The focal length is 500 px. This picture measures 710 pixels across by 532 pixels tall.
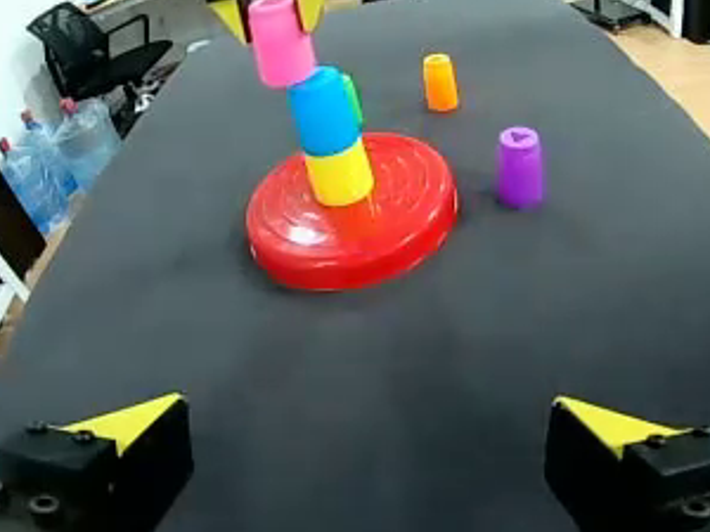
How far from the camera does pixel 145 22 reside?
8.531 feet

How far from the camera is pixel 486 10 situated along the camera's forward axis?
2.313 feet

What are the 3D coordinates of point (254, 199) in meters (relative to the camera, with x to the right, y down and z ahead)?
(-0.085, -0.055, 0.415)

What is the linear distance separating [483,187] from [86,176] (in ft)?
7.167

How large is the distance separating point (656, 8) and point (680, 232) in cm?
322.9

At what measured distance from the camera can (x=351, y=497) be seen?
0.243 m

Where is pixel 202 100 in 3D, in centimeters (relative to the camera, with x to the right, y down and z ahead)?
(-22.6, -24.0, 68.1)

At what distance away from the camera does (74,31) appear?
7.389 ft

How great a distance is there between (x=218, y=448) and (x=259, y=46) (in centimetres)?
25.4

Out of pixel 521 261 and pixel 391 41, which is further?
pixel 391 41

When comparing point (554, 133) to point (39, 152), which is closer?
point (554, 133)

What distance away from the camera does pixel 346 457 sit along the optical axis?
0.855 ft

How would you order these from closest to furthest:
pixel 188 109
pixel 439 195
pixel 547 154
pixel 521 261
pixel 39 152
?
pixel 521 261 → pixel 439 195 → pixel 547 154 → pixel 188 109 → pixel 39 152

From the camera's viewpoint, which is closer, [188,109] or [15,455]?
[15,455]

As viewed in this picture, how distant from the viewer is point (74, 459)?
7.4 cm

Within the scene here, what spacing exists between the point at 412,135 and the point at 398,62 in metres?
0.193

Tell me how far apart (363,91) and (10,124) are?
95.27 inches

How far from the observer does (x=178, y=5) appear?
293.8 centimetres

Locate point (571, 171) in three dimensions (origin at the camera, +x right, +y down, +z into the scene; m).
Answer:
(0.183, -0.077, 0.387)

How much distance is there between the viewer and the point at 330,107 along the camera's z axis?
32.9 cm

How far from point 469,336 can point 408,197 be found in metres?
0.124

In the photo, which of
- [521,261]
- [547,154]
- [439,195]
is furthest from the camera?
[547,154]

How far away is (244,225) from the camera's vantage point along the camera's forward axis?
0.431m
